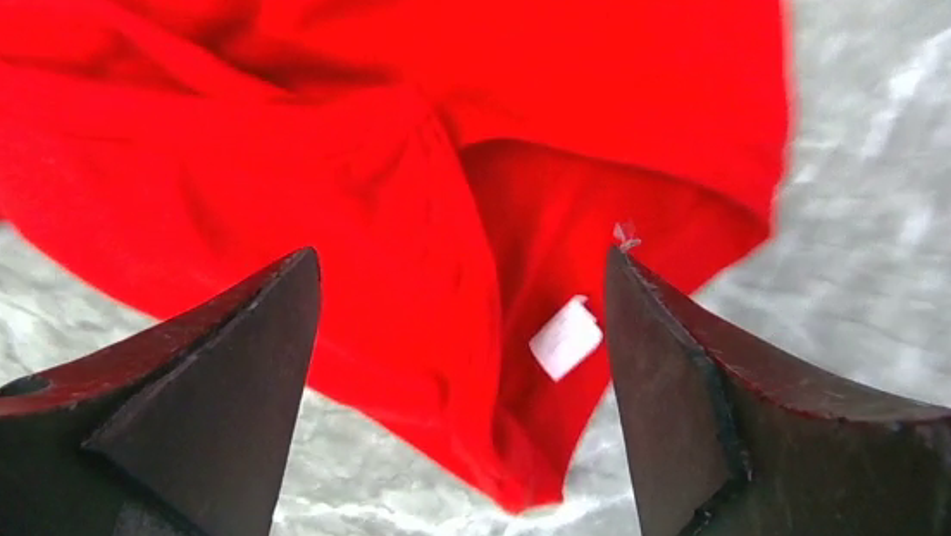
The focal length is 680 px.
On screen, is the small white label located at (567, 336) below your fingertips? Yes.
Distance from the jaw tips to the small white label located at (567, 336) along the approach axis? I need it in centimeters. 4.0 cm.
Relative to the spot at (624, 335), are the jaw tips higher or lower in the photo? Higher.
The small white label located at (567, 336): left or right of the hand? Right.
